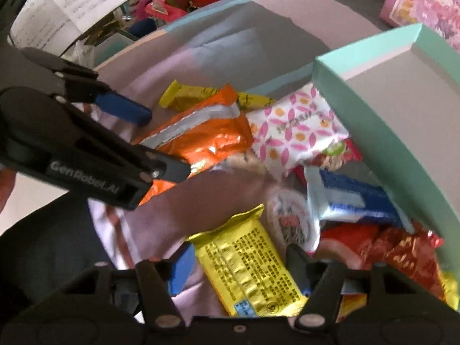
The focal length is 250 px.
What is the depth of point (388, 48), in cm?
22.9
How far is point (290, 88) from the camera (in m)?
0.240
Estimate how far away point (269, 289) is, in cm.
15.2
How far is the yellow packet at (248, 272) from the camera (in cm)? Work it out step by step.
Physical size ≈ 5.0 cm
Edge pixels: (214, 289), (281, 257)
Size in the image = sqrt((281 - 214)^2 + (289 - 257)^2) = 74 px
Distance = focal length * physical size / size in the image = 250 * 5.0 / 74 = 16.9 cm
